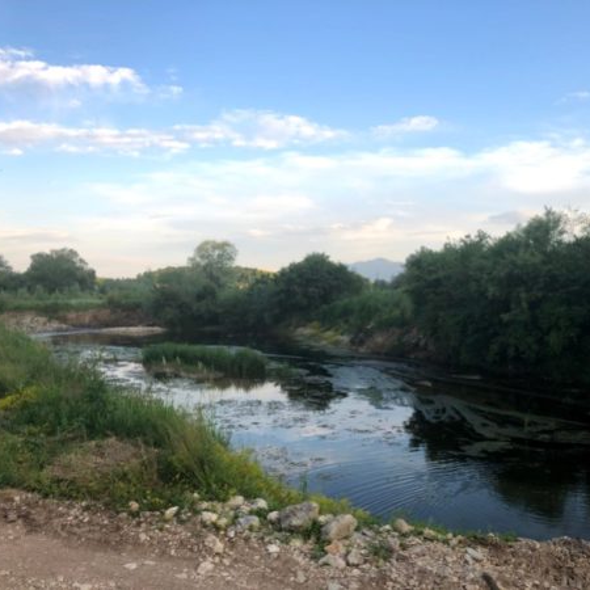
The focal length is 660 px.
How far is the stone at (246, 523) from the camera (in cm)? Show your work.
Opposite edges: (235, 522), (259, 522)
Actual size ≈ 27.7 cm
Apparent size = 259 - 235 = 24 px
Depth = focal length * actual size / apparent size = 660 * 27.7 / 24 = 761.8 cm
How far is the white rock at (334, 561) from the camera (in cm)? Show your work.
Opposite edges: (319, 559), (346, 565)
Actual size ≈ 28.5 cm
Apparent size = sqrt((346 - 319)^2 + (565 - 559)^2) = 28 px
Depth = focal length * actual size / apparent size = 660 * 28.5 / 28 = 671.8 cm
